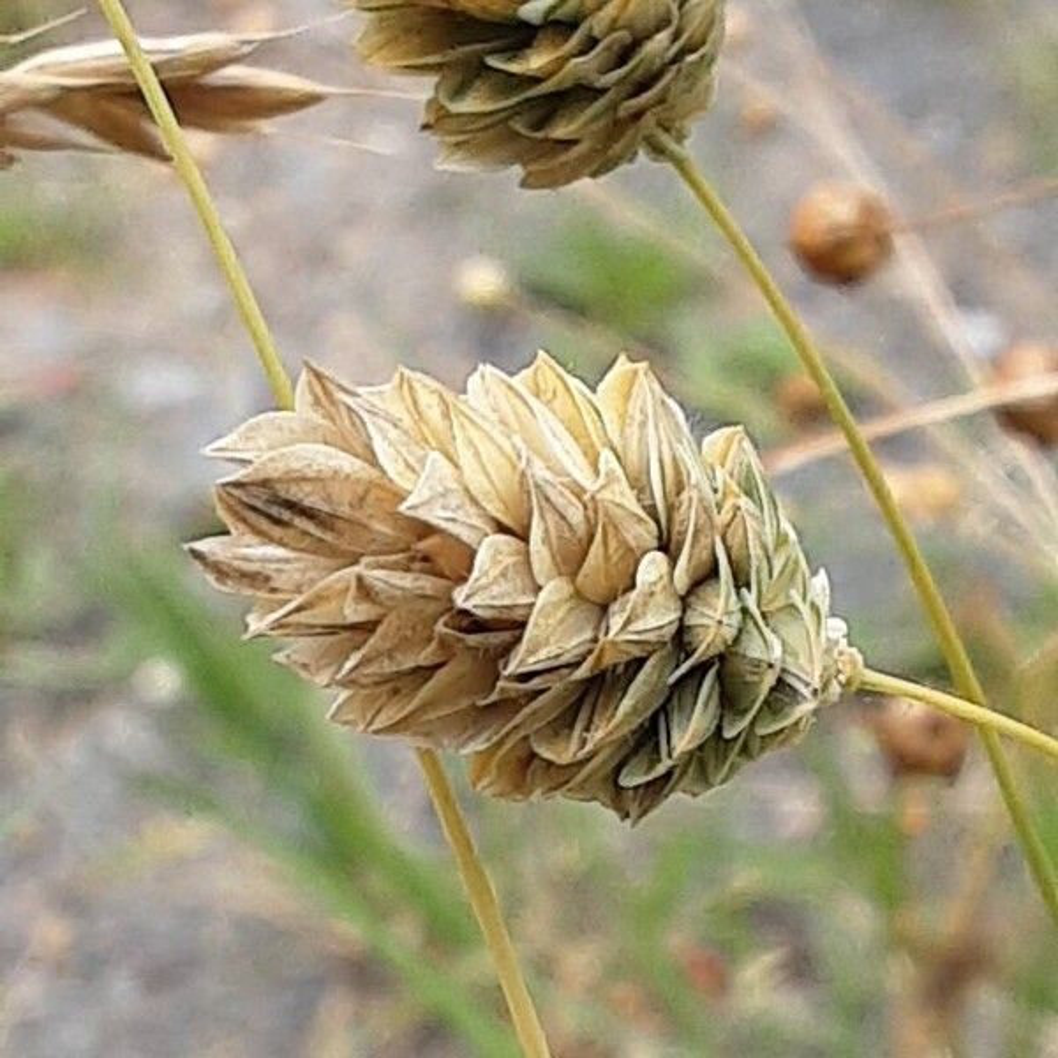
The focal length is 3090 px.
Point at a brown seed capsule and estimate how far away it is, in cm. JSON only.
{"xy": [529, 577], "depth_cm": 11.7}
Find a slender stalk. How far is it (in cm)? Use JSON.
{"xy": [485, 908], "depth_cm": 12.2}
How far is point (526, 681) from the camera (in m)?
0.117
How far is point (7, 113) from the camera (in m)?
0.144
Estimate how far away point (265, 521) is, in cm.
11.4
